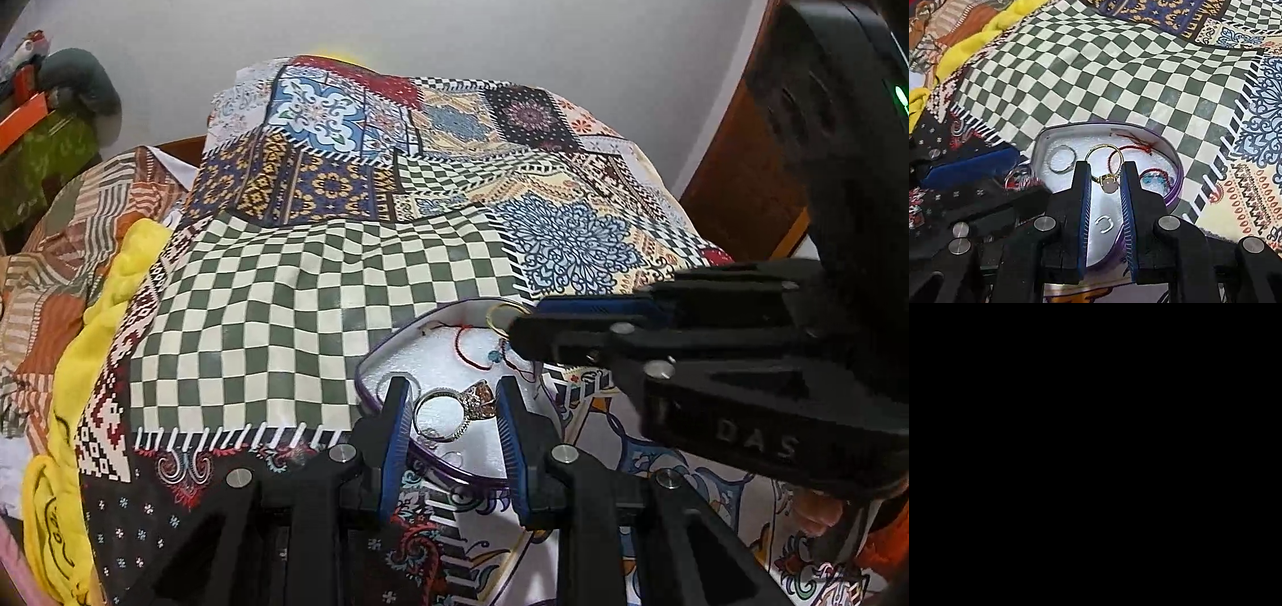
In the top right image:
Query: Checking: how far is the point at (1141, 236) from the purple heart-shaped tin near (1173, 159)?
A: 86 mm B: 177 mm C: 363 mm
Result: A
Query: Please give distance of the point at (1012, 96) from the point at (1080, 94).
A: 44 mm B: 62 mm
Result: B
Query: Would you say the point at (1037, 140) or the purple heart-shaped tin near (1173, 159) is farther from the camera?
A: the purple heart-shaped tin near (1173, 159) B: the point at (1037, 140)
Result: B
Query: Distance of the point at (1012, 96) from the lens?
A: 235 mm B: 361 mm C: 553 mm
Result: A
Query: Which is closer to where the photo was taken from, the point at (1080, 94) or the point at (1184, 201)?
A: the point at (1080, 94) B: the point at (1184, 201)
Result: B
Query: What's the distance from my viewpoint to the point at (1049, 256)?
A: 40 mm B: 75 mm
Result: B
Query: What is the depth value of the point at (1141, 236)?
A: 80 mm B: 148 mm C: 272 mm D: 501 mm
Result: A
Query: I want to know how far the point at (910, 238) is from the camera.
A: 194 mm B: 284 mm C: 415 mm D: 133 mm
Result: A
